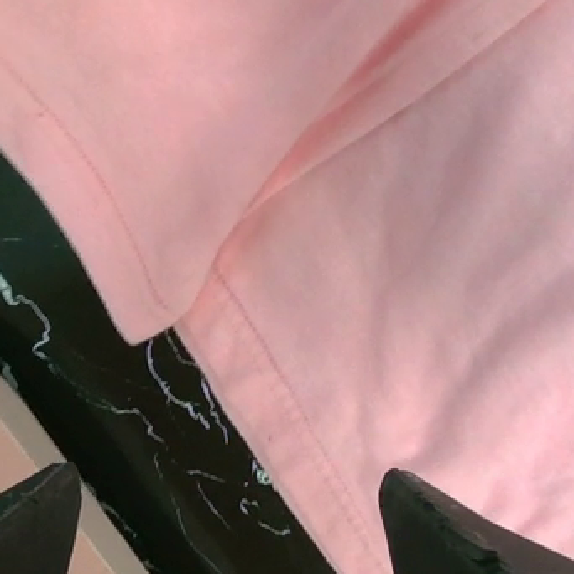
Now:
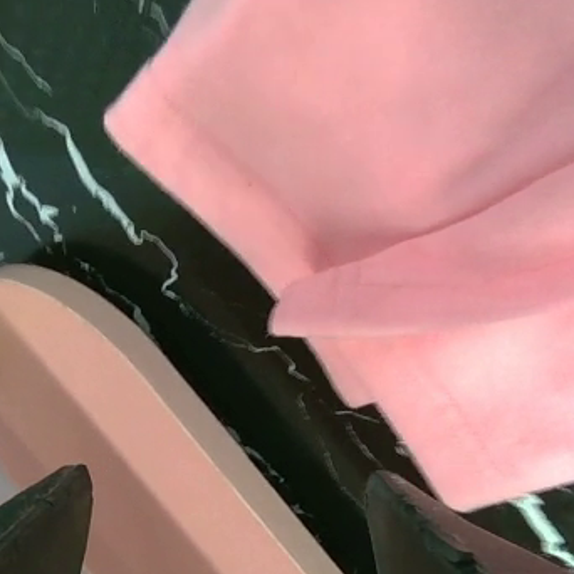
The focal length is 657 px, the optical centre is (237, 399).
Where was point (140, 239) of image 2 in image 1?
[15, 301]
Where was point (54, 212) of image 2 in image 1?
out of view
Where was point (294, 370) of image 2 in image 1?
[151, 431]
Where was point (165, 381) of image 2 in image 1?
[29, 436]
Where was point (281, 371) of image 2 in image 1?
[139, 433]
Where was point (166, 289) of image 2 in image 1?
[37, 350]
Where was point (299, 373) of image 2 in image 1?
[155, 434]
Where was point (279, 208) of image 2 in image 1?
[147, 288]
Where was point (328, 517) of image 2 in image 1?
[176, 572]
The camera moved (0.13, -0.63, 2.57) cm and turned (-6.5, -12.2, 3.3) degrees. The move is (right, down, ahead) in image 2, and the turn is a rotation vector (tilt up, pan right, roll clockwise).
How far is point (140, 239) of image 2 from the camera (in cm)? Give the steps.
Match in image 1: (15, 301)
Lens distortion: small
Without the rotation = (15, 301) rotated by (6.5, 12.2, -3.3) degrees = (152, 238)
Shift in x = 152 - 140 = 12 px
Pixels from centre = 152 - 237 = -85 px
Depth = (focal length * move right - pixels from centre * move ahead) / shift = (657 * 0.13 - (-85) * 2.57) / 12 = (85.41 - (-218.45)) / 12 = 303.86 / 12 = 25.3 cm
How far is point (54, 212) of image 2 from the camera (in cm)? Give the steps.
Match in image 1: out of view, so can't triangulate
Estimated depth: about 27.7 cm
